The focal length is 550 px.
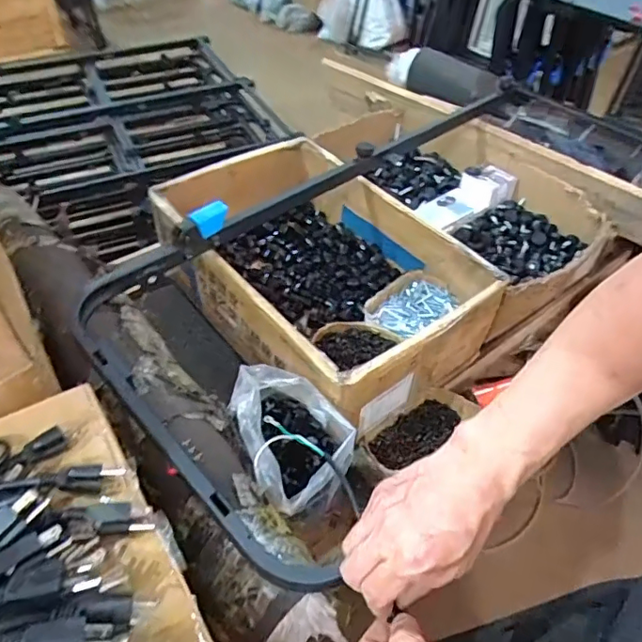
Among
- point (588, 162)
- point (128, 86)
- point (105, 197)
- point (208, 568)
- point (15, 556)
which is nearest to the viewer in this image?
point (15, 556)

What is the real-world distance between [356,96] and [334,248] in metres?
0.548

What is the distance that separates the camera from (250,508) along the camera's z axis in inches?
21.94

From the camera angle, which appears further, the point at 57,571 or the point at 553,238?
the point at 553,238

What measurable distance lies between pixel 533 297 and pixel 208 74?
2.261 metres

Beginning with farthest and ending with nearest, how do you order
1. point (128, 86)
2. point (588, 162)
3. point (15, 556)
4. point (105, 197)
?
1. point (128, 86)
2. point (105, 197)
3. point (588, 162)
4. point (15, 556)

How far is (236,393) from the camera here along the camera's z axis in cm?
69.7

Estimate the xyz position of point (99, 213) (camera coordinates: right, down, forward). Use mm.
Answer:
(-738, -356, 1819)

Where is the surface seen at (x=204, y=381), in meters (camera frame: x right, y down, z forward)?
(-0.201, 0.104, 0.943)

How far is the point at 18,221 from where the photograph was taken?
856 mm

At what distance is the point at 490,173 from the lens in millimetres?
1150

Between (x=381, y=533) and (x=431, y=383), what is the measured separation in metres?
0.445

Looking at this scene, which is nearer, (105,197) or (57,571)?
(57,571)

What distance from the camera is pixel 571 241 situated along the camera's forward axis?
1.087 metres

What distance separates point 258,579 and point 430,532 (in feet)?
0.638

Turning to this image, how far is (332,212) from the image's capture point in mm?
1145

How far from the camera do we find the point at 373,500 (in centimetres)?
44.5

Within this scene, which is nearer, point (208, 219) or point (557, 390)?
point (557, 390)

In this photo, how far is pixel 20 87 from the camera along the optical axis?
2.381 metres

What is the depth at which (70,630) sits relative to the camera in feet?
1.126

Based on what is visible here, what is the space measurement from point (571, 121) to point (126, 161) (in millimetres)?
1514

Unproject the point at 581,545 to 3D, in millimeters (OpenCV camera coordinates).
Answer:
(654, 564, 1378)

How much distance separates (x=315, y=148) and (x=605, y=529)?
1.179 meters
